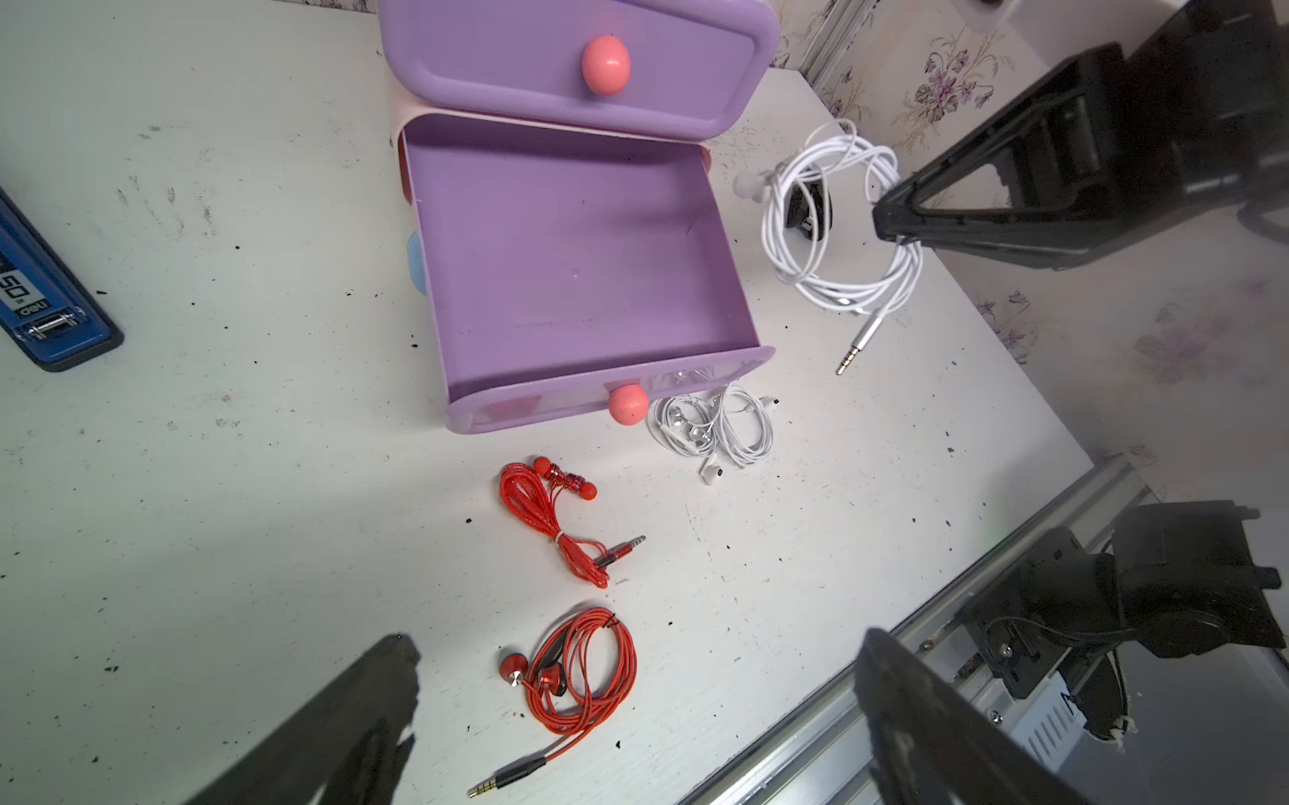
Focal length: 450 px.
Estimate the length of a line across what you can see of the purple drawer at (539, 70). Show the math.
Actual size ≈ 20.3 cm
Edges: (391, 70), (765, 70)
Apparent size = 765 - 391 = 374 px
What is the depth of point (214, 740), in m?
0.213
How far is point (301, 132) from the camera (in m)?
0.377
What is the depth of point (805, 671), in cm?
32.3
